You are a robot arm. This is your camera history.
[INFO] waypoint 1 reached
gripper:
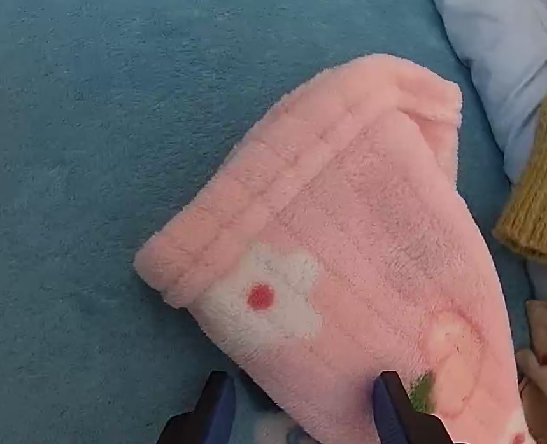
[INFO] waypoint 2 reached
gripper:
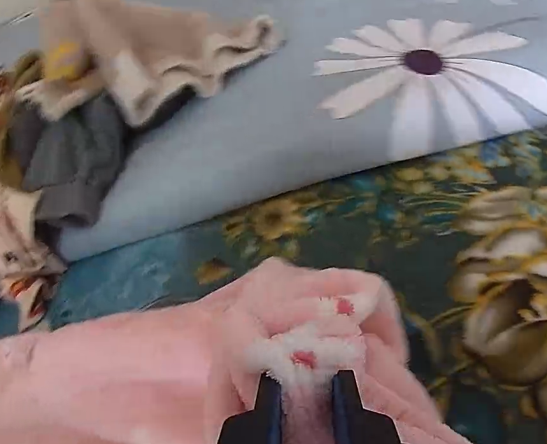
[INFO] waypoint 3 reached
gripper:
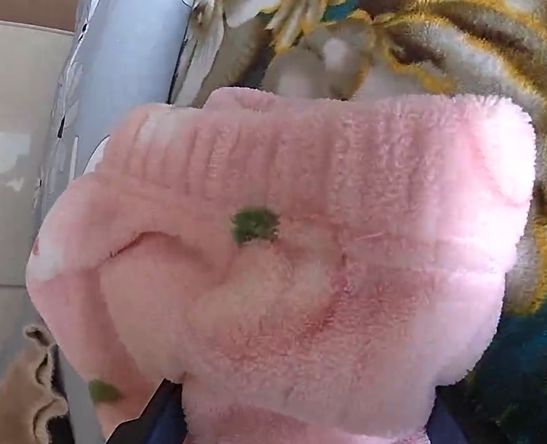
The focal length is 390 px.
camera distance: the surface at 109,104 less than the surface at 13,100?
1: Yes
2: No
1
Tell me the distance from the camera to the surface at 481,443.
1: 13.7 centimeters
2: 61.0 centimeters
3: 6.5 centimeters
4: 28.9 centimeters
3
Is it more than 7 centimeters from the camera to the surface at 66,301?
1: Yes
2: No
1
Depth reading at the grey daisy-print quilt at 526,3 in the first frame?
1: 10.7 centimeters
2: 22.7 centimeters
2
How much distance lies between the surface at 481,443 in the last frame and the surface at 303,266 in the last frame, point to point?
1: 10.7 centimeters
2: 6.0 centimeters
2
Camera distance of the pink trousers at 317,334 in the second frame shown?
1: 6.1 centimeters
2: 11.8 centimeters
2
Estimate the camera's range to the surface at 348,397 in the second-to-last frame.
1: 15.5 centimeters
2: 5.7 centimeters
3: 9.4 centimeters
3
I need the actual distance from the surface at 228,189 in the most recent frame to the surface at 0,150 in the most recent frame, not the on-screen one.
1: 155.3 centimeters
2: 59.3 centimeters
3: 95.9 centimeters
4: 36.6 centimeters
1
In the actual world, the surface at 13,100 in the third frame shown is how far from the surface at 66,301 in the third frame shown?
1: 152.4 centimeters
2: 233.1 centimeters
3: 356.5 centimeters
1
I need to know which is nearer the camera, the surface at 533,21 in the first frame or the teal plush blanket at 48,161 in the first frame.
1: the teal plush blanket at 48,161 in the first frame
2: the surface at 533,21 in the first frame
1
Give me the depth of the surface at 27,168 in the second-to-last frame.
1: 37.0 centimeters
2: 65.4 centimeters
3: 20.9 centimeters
1
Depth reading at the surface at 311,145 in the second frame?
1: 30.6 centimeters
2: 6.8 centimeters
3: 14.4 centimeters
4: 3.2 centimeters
1
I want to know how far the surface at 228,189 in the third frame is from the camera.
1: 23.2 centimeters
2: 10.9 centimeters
2
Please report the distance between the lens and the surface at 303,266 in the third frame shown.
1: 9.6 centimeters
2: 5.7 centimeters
1
